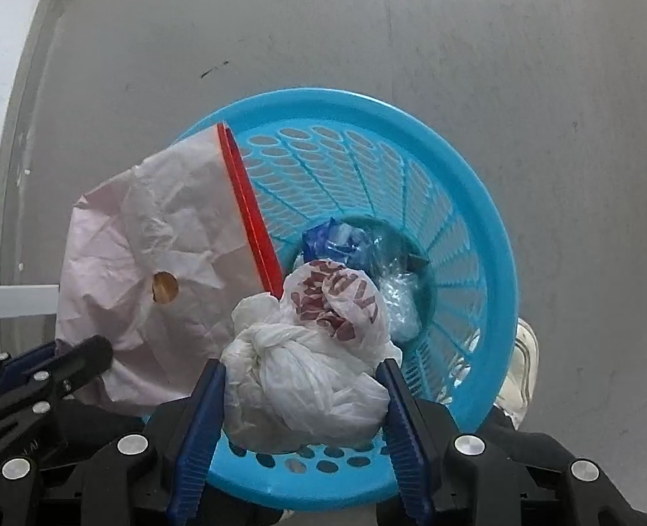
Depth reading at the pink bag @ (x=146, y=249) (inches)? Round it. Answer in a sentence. Judging by eye, the pink bag @ (x=146, y=249) is 7 inches from the camera.
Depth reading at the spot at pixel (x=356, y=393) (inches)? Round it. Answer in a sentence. Judging by eye, the spot at pixel (x=356, y=393) is 4 inches from the camera.
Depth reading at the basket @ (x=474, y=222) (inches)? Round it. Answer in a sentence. Judging by eye, the basket @ (x=474, y=222) is 9 inches from the camera.
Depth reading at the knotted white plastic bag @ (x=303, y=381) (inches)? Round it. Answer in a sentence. Judging by eye, the knotted white plastic bag @ (x=303, y=381) is 4 inches from the camera.
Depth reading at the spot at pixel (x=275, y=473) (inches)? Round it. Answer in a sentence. Judging by eye, the spot at pixel (x=275, y=473) is 10 inches from the camera.
